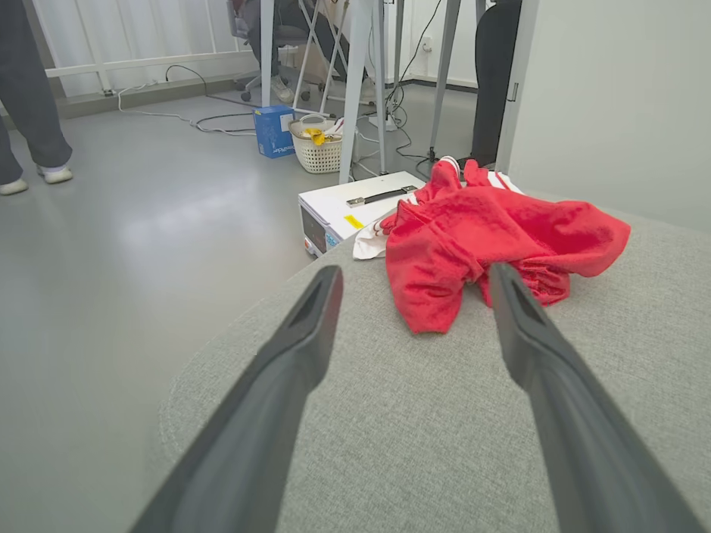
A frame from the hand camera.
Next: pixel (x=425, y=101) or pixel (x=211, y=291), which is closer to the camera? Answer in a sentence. Pretty sure it's pixel (x=211, y=291).
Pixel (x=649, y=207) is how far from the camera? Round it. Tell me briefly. Roughly 0.6 metres.
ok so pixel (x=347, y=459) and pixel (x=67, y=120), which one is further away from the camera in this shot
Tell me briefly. Pixel (x=67, y=120).
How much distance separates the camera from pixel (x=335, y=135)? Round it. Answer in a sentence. It's about 1.3 metres away.
